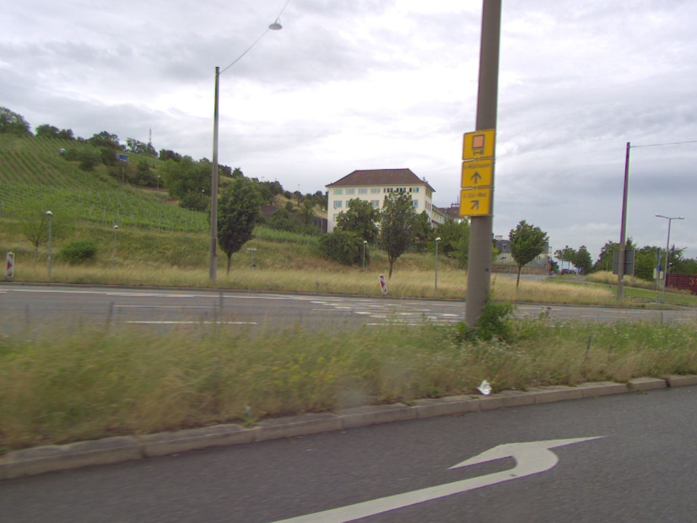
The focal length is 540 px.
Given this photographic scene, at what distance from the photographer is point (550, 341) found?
8574mm

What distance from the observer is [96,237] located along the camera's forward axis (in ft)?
177

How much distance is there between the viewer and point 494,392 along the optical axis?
6885 mm

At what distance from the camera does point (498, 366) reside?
7287mm

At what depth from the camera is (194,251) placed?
5644 centimetres

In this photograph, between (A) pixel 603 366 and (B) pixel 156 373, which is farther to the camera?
(A) pixel 603 366

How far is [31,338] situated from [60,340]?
1.57 meters

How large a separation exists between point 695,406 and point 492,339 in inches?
100

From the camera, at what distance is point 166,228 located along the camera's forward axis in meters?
68.0

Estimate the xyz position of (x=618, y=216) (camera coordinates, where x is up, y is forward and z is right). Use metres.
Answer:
(3.19, 42.23, 19.99)

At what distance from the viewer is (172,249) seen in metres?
55.5

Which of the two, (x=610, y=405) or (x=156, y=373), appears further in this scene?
(x=610, y=405)

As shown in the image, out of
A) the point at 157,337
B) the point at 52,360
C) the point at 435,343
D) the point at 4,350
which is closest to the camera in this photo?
the point at 52,360

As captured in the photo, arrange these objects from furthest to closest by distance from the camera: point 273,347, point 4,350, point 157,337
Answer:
point 273,347 → point 157,337 → point 4,350

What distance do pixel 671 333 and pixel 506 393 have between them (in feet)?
19.0

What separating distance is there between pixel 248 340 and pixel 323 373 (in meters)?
2.00

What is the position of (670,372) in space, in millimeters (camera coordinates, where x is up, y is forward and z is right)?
(-1722, 9105, 5162)

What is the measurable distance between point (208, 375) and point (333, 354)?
1981 millimetres

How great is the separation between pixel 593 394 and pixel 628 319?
6.06 meters

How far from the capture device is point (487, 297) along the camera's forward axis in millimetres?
9247

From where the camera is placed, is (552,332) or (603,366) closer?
(603,366)

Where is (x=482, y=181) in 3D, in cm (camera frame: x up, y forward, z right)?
(125, 912, 217)

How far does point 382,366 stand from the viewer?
21.4ft
